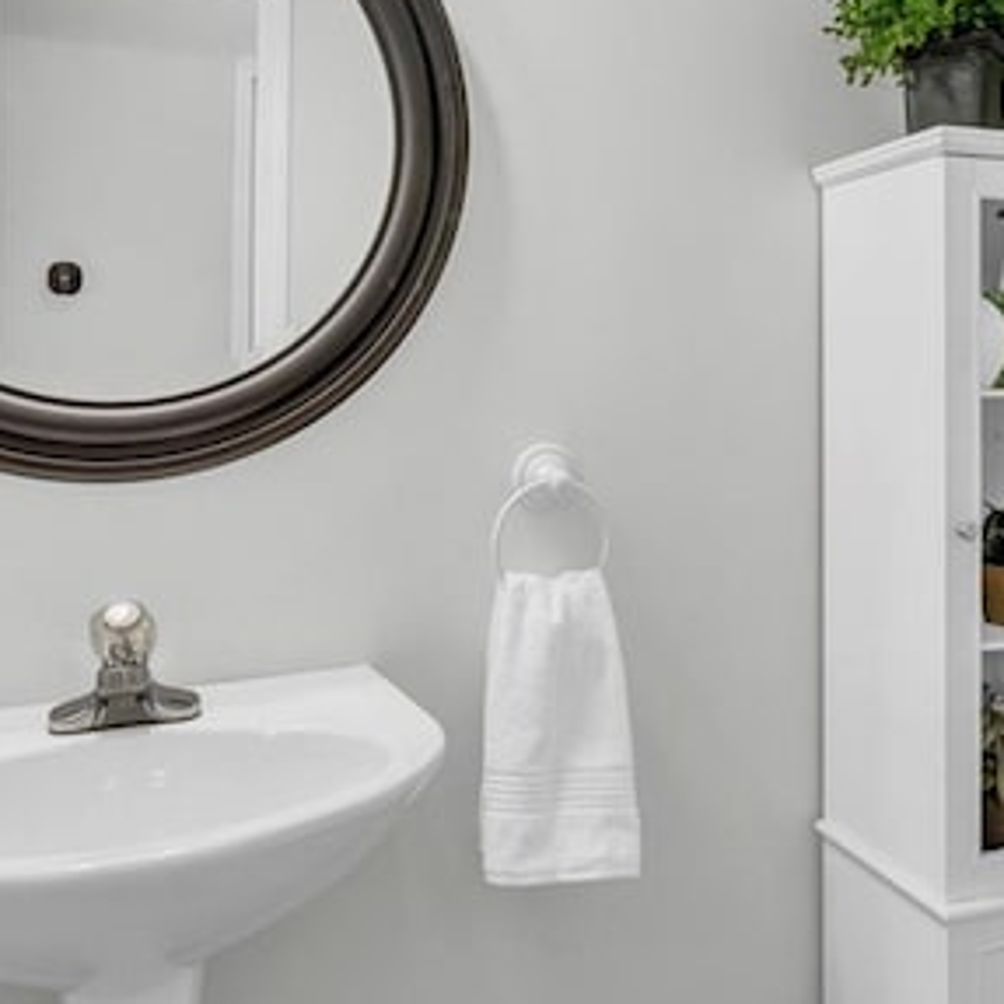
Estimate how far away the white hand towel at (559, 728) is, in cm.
139.8
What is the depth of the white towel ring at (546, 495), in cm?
150.7
